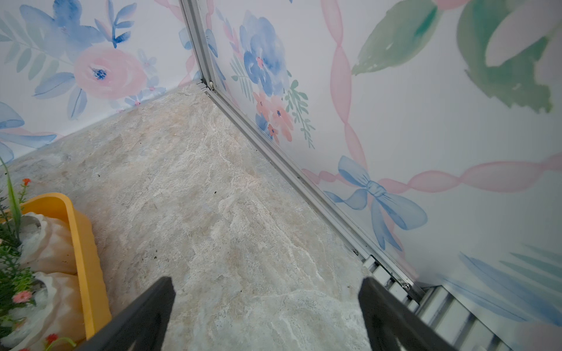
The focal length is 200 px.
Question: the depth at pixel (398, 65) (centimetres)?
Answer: 19.8

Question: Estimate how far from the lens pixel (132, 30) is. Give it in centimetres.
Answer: 46.7

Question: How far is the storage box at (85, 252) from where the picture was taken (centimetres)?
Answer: 30.3

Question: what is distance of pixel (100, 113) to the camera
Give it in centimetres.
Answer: 52.3

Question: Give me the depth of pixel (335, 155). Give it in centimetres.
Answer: 34.4

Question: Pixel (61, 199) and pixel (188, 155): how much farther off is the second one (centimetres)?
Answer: 13.1

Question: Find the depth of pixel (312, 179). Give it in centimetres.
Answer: 43.9

